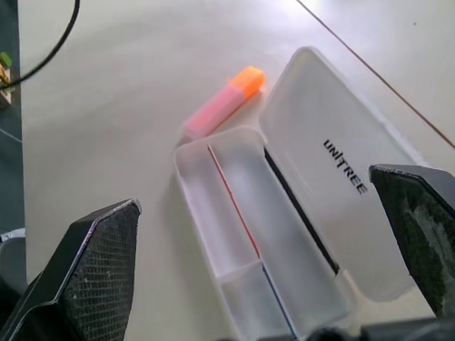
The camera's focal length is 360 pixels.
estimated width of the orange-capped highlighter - 25 millimetres.
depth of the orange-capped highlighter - 381 millimetres.
